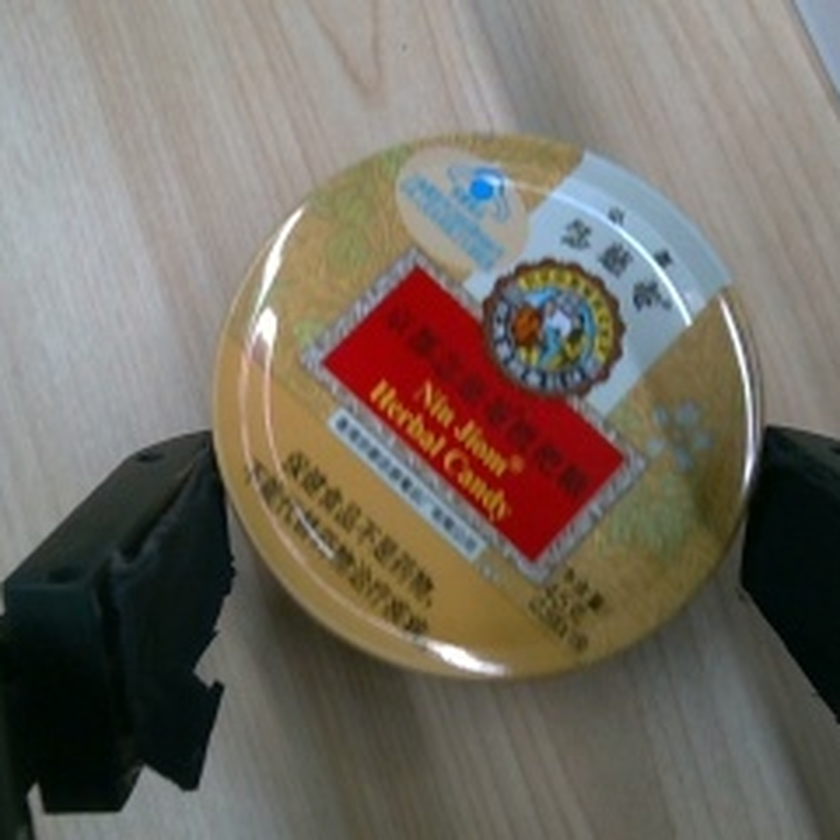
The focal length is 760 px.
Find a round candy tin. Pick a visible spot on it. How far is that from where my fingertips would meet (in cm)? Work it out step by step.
Where the fingertips would meet: pixel (485, 464), depth ≈ 11.2 cm
Round candy tin: pixel (484, 383), depth ≈ 9.5 cm
Ahead = object depth − fingertip depth = 9.5 − 11.2 = -1.7 cm
Right of the fingertips ≈ -0.1 cm
Down from the fingertips ≈ -1.1 cm
Total distance = √(ahead² + right² + down²) = √((-1.7)² + (-0.1)² + (-1.1)²) = 2.0 cm
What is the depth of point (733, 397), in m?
0.096
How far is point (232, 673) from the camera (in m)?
0.112
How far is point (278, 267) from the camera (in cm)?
9.6
